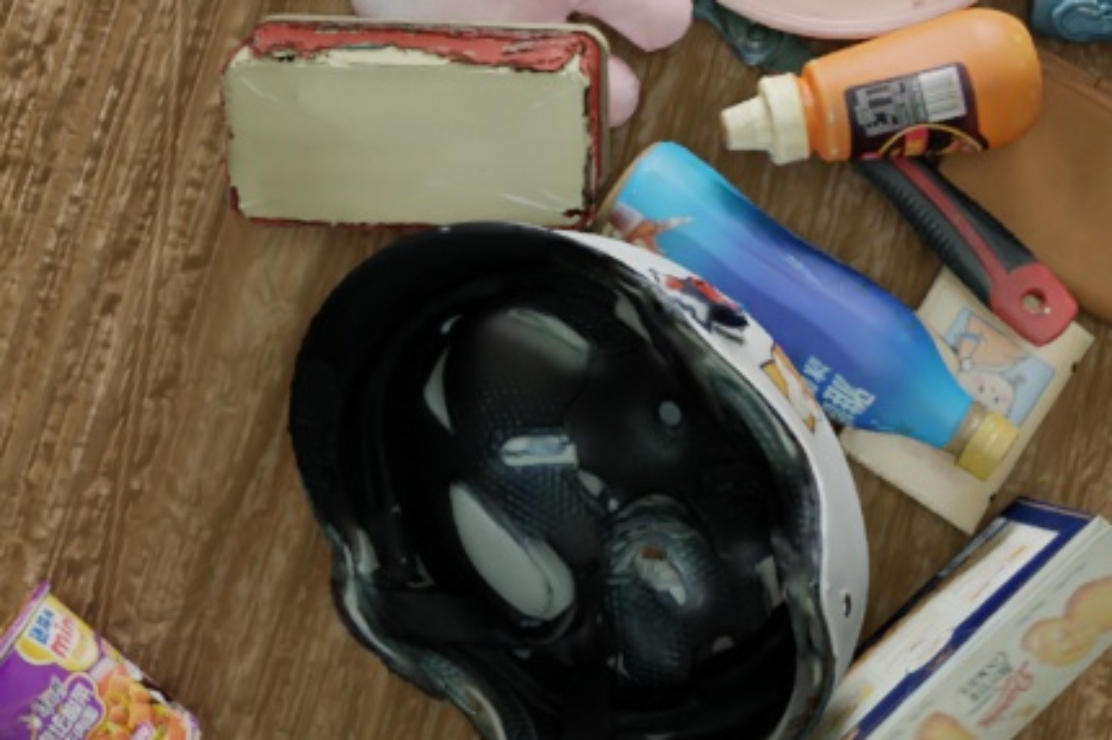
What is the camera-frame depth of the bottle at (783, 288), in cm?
110.5
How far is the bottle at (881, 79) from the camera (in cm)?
110.8
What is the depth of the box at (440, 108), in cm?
108.1
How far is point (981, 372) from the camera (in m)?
1.14
